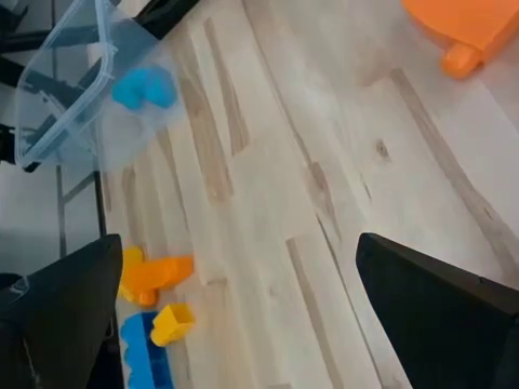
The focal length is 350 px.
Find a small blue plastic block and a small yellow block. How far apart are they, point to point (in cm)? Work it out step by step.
Small blue plastic block: at (145, 358), depth: about 44.8 cm
Small yellow block: at (174, 322), depth: about 42.7 cm
Offset in the image plane: about 6.7 cm
Depth offset = 44.8 - 42.7 = 2.1 cm
Straight-line distance = sqrt(offset in the image plane^2 + depth offset^2) = sqrt(6.7^2 + 2.1^2) = 7.0 cm
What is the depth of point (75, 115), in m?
0.454
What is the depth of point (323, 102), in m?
0.383
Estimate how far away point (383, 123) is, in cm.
33.8
